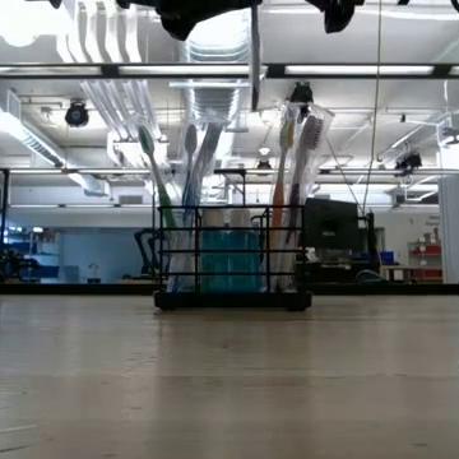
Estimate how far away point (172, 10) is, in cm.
43.6
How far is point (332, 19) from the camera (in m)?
0.445
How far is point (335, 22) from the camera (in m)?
0.446
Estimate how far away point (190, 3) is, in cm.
39.9
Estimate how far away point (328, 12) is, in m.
0.473
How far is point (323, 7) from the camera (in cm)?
41.5
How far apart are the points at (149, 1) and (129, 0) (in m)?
0.023
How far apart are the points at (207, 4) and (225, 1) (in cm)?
1.8
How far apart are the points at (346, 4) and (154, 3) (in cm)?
20.2
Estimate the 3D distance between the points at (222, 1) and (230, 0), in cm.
0.8
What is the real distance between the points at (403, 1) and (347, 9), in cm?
6.2
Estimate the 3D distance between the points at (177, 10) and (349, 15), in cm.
18.3
